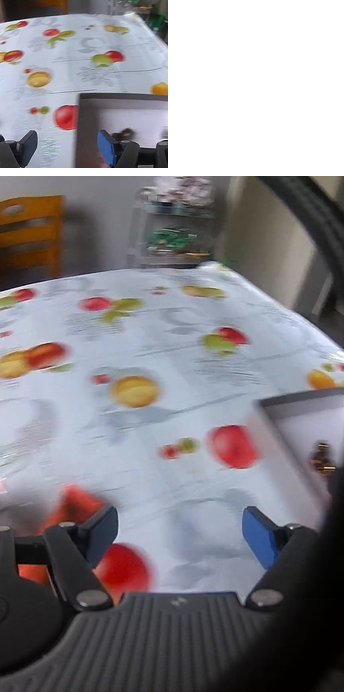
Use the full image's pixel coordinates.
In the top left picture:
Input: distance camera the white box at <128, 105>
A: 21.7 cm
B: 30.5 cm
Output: B
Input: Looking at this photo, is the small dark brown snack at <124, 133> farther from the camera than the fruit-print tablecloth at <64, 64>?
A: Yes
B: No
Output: B
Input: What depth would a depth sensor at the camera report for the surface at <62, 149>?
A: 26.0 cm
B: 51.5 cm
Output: A
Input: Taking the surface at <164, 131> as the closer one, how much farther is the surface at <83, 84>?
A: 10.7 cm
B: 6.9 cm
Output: A
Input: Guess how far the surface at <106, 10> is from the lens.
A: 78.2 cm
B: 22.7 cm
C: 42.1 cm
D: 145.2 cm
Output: D
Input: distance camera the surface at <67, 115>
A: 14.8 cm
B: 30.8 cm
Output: B
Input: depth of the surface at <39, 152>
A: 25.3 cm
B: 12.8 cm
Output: A
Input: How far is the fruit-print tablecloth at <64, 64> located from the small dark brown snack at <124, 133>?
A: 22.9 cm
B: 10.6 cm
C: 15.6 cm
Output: A
